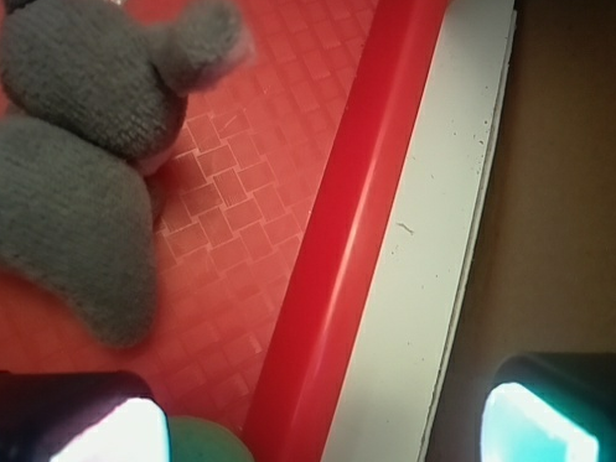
Q1. Taking depth into account, what's the distance between point (x=298, y=440) and point (x=10, y=216)?
a: 18.1 cm
b: 7.8 cm
c: 5.1 cm
d: 11.9 cm
A1. b

Q2. How far are point (x=110, y=176) and point (x=166, y=234) from each other?
a: 3.5 cm
b: 9.5 cm
c: 5.7 cm
d: 2.1 cm
A2. a

Q3. When you look at this picture and think about how far things are from the camera, which would you say is nearer, point (x=110, y=176) or point (x=200, y=342)?
a: point (x=110, y=176)
b: point (x=200, y=342)
A3. a

Q4. Please give distance of point (x=200, y=342) from point (x=187, y=177).
a: 4.5 cm
b: 14.9 cm
c: 8.2 cm
A4. a

Q5. Which of point (x=10, y=216) and point (x=166, y=234) is the camera farther from?
a: point (x=166, y=234)
b: point (x=10, y=216)
A5. a

Q6. Say the depth of point (x=298, y=440).
a: 6.1 cm
b: 9.6 cm
A6. b

Q7. What distance is point (x=187, y=177) from the camera at?
a: 7.7 cm
b: 11.2 cm
A7. b

